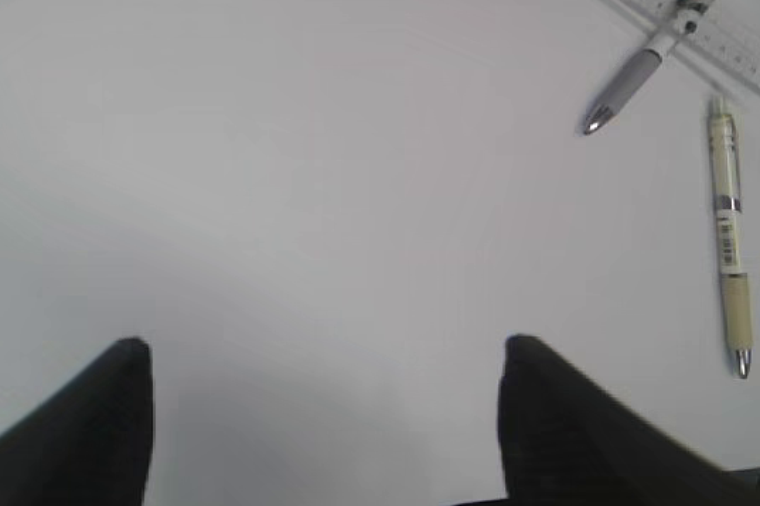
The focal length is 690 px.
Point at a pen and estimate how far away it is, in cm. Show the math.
Pixel: (725, 139)
Edge pixels: (720, 96), (741, 378)
Span in the image = sqrt((741 - 720)^2 + (378 - 96)^2) = 283 px
Actual span ≈ 14.3 cm
Depth = focal length * actual span / span in the image = 690 * 14.3 / 283 = 34.9 cm
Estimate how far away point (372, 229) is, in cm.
31.5
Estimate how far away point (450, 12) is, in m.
0.328
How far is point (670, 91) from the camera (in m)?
0.355
